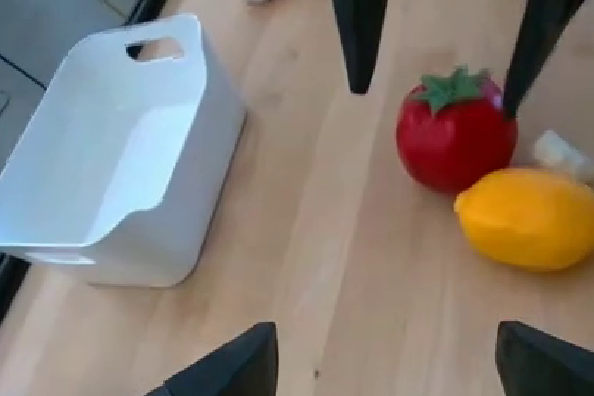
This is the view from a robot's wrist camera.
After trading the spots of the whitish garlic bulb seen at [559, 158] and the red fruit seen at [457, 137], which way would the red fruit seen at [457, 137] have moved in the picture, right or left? right
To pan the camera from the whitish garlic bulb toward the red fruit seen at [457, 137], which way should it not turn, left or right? right
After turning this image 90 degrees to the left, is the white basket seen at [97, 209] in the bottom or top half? bottom
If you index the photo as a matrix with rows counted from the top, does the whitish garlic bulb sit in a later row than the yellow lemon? no
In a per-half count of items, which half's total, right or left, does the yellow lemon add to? right
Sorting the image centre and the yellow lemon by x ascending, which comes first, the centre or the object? the centre
